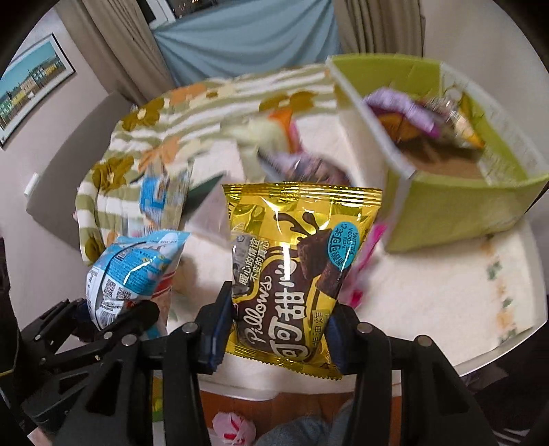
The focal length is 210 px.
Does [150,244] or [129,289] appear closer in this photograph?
[129,289]

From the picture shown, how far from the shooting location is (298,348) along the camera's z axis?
90 millimetres

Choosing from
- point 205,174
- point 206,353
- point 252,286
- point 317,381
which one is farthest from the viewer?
point 205,174

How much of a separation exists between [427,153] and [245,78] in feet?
3.667

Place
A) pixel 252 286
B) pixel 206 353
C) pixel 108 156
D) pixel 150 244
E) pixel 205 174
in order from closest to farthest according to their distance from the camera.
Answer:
pixel 206 353 → pixel 252 286 → pixel 150 244 → pixel 205 174 → pixel 108 156

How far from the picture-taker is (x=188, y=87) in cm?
98.6

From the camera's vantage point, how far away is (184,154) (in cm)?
76.2

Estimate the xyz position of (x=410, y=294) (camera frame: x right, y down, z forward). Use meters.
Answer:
(0.145, 0.064, 0.186)

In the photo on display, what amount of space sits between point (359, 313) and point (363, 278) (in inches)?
1.52

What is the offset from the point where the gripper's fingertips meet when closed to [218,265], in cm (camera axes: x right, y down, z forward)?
(-7.5, 0.3, 13.7)

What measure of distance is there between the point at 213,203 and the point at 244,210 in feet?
0.611

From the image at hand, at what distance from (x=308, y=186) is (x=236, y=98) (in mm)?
969

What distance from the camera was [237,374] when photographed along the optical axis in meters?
0.192

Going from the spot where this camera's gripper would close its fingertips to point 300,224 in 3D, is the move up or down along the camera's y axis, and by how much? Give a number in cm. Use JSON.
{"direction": "up", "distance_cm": 4.1}

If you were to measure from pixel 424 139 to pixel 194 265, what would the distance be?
16.55 inches

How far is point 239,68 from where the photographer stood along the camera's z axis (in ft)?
3.721

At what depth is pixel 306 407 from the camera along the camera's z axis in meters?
0.665

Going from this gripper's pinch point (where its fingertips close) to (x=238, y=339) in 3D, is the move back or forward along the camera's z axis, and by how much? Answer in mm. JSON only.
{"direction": "back", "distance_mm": 28}

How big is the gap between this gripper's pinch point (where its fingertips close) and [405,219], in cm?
12.1

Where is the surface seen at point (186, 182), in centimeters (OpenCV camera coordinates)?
(-13.1, -7.8, 28.4)

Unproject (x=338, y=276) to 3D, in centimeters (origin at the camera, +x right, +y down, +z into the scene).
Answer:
(2.7, 1.8, 8.6)

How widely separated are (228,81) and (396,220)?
51.92 inches

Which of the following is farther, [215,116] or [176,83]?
[176,83]

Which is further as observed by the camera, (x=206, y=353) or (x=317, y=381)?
(x=317, y=381)

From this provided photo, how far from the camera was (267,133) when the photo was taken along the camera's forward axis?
0.218 metres

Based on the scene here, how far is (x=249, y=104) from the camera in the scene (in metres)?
0.785

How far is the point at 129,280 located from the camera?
0.357ft
